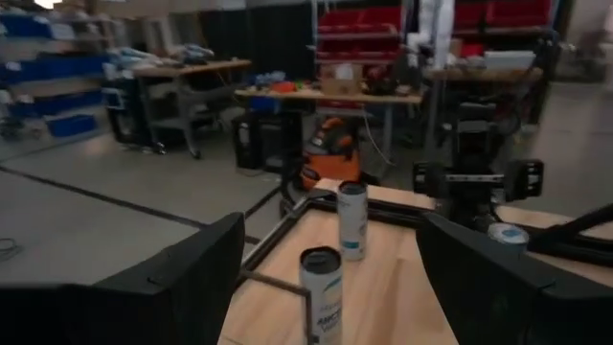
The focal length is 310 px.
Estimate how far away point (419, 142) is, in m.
3.294
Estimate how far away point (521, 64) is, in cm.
245.3
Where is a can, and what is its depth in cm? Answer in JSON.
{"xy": [351, 207], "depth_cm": 57.0}
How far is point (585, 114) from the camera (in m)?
3.969
